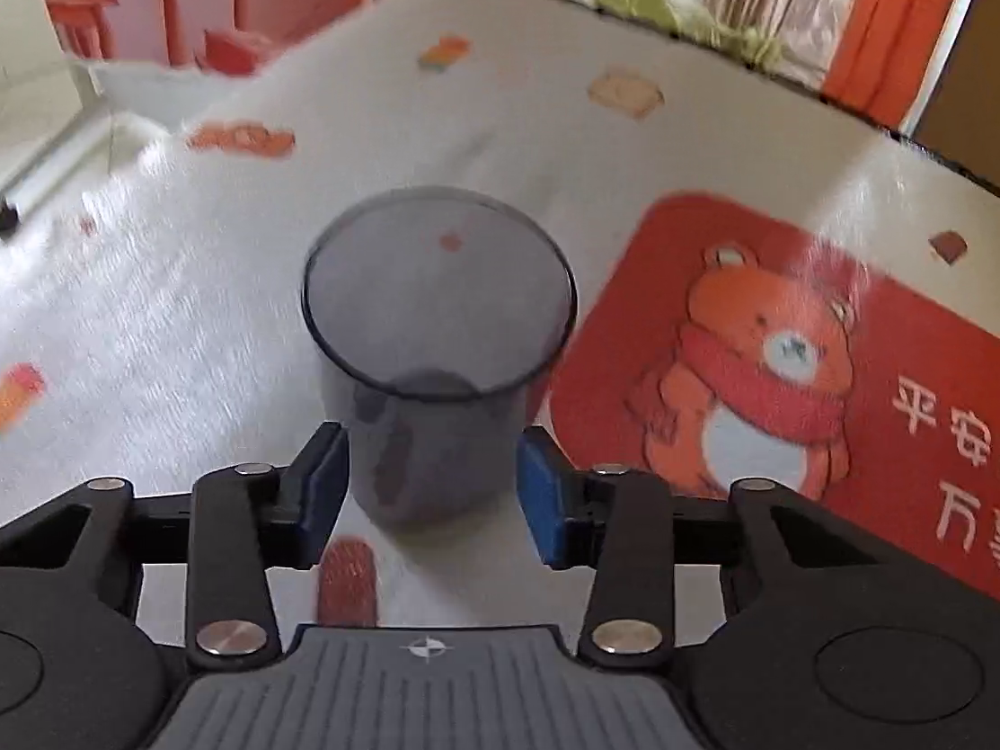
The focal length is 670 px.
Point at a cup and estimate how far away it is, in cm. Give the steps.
Location: (427, 407)
Edge pixels: (321, 379), (575, 317)
Apparent size = sqrt((575 - 321)^2 + (379 - 317)^2) = 261 px
Real size: about 6.5 cm
Distance from the camera = focal length * real size / apparent size = 670 * 6.5 / 261 = 16.7 cm
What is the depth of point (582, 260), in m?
0.30
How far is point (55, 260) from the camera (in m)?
0.29
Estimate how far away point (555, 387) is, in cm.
25.7
